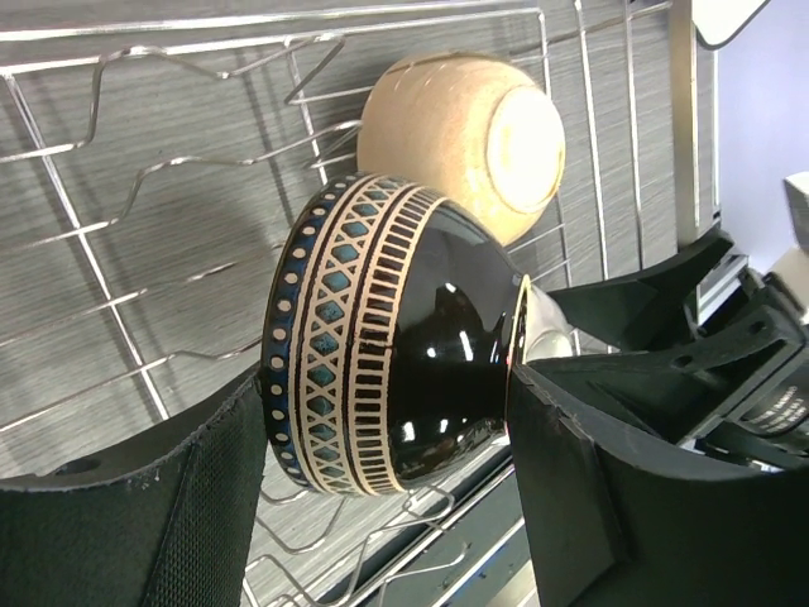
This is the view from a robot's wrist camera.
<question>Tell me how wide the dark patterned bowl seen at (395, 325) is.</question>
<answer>6.5 centimeters</answer>
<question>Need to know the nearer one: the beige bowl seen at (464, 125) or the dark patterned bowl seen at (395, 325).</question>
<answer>The dark patterned bowl</answer>
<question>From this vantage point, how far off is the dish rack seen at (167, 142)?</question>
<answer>22.5 centimeters</answer>
